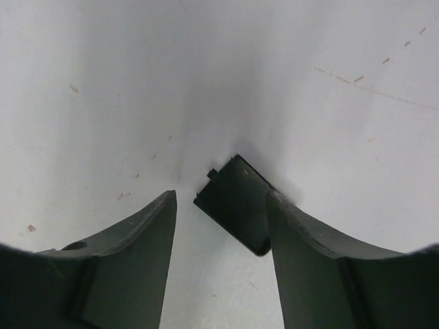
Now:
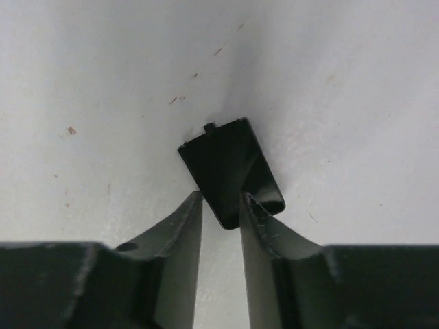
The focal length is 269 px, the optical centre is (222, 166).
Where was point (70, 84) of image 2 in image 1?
[33, 189]
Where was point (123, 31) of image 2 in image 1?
[78, 146]
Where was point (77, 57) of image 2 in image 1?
[39, 168]
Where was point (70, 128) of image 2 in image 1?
[30, 226]
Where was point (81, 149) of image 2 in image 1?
[40, 243]
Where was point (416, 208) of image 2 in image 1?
hidden
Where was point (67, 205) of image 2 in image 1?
hidden
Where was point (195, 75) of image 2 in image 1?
[138, 175]
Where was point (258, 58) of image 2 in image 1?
[187, 159]
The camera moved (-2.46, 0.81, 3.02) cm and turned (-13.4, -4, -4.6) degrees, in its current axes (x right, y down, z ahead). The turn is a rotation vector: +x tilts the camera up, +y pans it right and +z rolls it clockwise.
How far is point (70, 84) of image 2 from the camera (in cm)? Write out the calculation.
In image 1: (33, 189)
Lens distortion: small
Corrected for the turn = (33, 189) rotated by (13.4, 4, 4.6) degrees = (59, 112)
Shift in y = 112 − 84 = 28 px
Pixels from centre = 112 − 166 = -54 px
Depth = (focal length × move down − pixels from centre × move ahead) / shift = (269 × 0.81 − (-54) × 3.02) / 28 = (217.89 − (-163.08)) / 28 = 380.97 / 28 = 13.6 cm
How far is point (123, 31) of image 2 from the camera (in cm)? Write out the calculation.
In image 1: (78, 146)
Lens distortion: small
Corrected for the turn = (78, 146) rotated by (13.4, 4, 4.6) degrees = (99, 71)
Shift in y = 71 − 31 = 40 px
Pixels from centre = 71 − 166 = -95 px
Depth = (focal length × move down − pixels from centre × move ahead) / shift = (269 × 0.81 − (-95) × 3.02) / 40 = (217.89 − (-286.9)) / 40 = 504.79 / 40 = 12.6 cm
